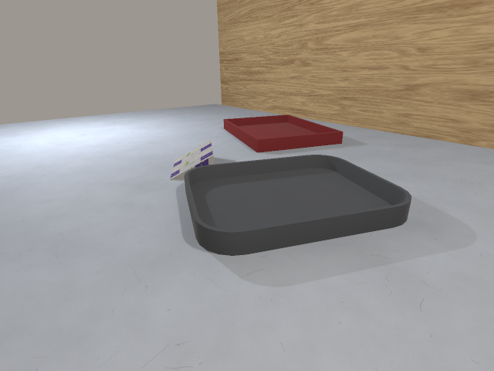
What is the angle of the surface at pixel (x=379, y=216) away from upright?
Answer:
0 deg
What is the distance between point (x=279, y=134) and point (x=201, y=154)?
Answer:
27.2 cm
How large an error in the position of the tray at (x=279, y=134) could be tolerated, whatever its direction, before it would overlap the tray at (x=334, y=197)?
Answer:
11.8 cm
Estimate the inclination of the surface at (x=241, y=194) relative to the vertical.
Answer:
90 deg
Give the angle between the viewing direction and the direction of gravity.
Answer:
68 deg
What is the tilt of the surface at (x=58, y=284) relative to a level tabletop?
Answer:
0 deg
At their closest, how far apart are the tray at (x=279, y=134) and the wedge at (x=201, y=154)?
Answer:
8.7 cm
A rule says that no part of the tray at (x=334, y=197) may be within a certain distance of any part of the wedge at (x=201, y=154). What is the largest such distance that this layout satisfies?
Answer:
1.1 cm
